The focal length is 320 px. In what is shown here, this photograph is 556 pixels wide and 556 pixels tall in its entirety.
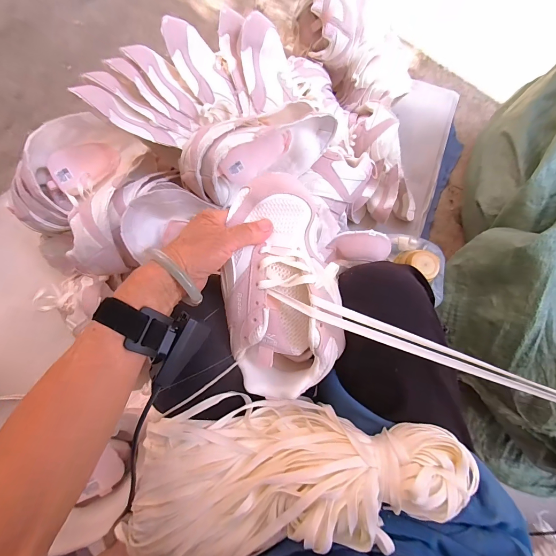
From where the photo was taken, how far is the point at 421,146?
846 millimetres

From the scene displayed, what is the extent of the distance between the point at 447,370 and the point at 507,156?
44.5 centimetres

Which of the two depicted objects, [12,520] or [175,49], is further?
[175,49]

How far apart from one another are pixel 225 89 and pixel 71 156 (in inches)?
12.78

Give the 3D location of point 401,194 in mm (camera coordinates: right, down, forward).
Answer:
(278, -188, 712)

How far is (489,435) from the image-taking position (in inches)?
27.69

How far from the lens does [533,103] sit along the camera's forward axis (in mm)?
575

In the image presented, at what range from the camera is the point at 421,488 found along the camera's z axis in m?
0.249

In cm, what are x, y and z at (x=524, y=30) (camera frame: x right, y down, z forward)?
(142.0, -142.6, 181.4)

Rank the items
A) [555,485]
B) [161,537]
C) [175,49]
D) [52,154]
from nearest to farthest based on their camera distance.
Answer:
[161,537]
[175,49]
[52,154]
[555,485]

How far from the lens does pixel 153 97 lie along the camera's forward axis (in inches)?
18.56

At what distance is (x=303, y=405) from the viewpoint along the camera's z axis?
13.98 inches

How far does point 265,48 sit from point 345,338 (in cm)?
47.9

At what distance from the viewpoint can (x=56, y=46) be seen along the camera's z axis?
976 mm

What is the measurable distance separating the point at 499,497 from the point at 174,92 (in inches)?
26.28

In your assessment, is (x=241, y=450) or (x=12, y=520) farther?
(x=241, y=450)

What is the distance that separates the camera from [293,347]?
32.3 centimetres

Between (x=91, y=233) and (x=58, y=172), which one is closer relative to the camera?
(x=91, y=233)

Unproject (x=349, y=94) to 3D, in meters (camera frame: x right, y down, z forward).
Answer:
(0.175, -0.446, 0.766)

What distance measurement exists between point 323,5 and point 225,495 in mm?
815

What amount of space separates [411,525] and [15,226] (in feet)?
3.087

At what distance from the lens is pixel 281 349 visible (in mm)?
322

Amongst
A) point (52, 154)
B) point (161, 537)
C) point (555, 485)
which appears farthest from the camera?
point (555, 485)
